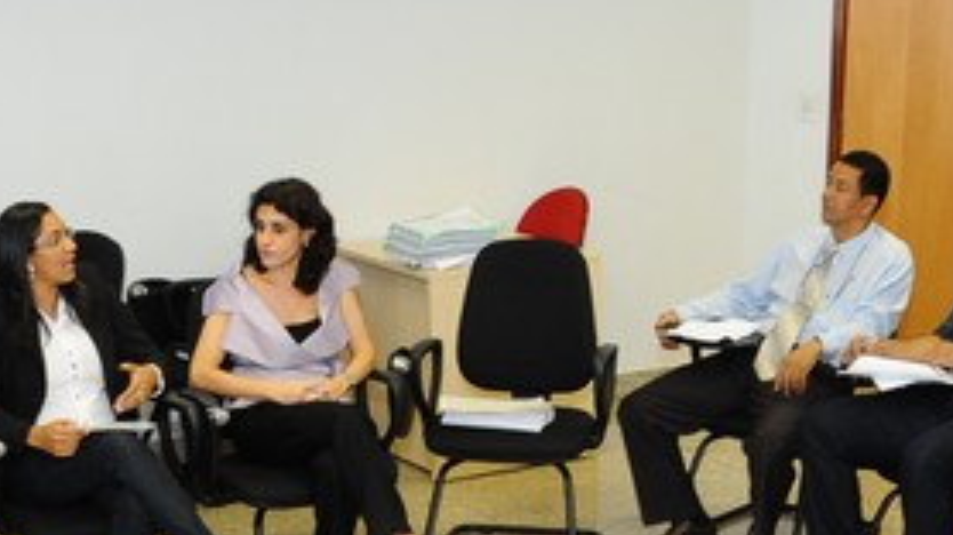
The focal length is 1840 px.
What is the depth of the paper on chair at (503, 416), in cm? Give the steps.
Endpoints: (436, 410), (555, 415)
True size ≈ 33.1 cm
Size in the image = √((555 - 436)² + (415 - 410)²) = 119 px
Depth = focal length · true size / size in the image = 1840 · 33.1 / 119 = 511.8 cm
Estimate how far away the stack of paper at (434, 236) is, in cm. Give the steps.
Endpoints: (383, 249), (498, 227)
True size ≈ 38.4 cm
Size in the image = √((498 - 383)² + (249 - 227)²) = 117 px
Depth = focal length · true size / size in the image = 1840 · 38.4 / 117 = 603.9 cm
